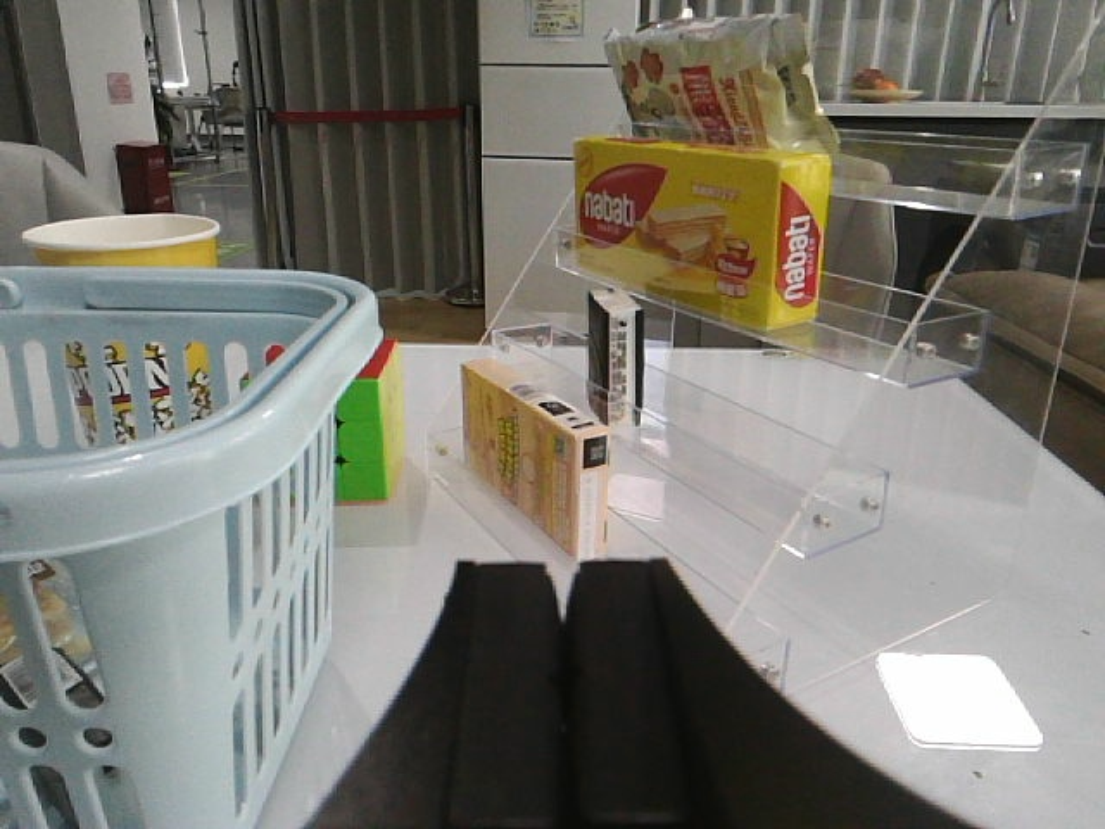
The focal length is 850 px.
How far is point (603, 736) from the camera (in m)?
0.081
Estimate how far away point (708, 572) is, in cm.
50.2
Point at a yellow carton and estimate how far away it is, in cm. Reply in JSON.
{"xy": [708, 225], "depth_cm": 48.1}
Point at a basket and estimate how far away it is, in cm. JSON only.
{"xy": [178, 534], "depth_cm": 22.8}
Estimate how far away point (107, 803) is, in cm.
26.3
